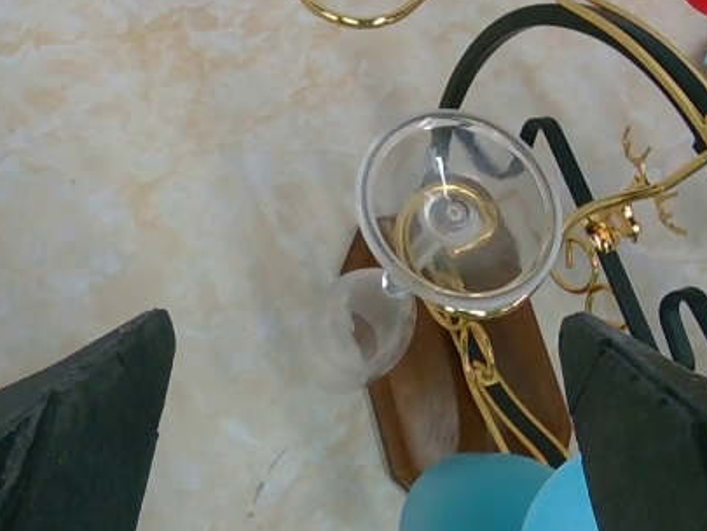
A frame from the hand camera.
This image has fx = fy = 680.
Q1. depth check: the surface at (505,241) beyond the surface at (201,98)? Reply YES or NO.
A1. NO

Q2. closest to cam between the surface at (442,400) and the surface at (58,399)?
A2. The surface at (58,399)

Q3. I'm trying to figure out if the surface at (100,119) or the surface at (608,243) is closer to the camera. Which?
A3. The surface at (608,243)

Q4. Find the distance between the surface at (0,110) and the camera. (Unit: cm)
A4. 48.5 cm

Q5. How far from the surface at (58,399) is the surface at (100,119) in cm?
A5. 44.5 cm

